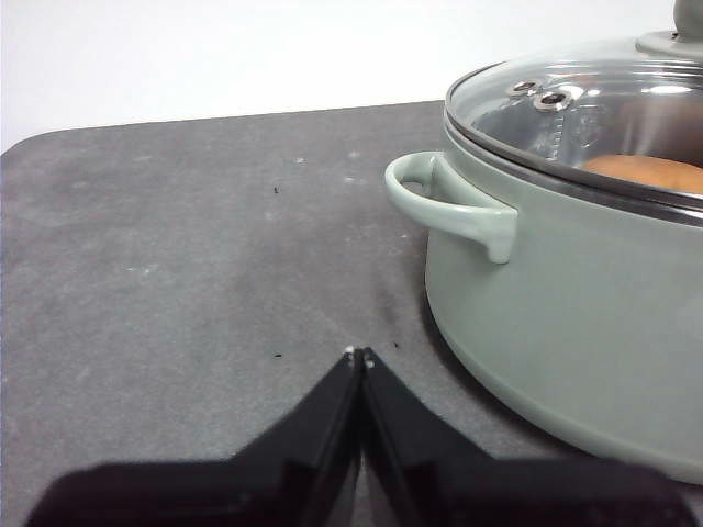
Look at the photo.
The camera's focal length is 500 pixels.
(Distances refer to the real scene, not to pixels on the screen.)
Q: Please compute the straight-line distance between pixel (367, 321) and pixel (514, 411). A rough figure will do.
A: 12 cm
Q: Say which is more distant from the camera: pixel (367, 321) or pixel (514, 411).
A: pixel (367, 321)
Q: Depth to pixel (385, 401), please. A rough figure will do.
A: 10 cm
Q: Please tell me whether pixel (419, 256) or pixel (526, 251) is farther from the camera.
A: pixel (419, 256)
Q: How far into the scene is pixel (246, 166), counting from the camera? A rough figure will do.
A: 57 cm
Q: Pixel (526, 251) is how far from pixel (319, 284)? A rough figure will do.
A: 20 cm
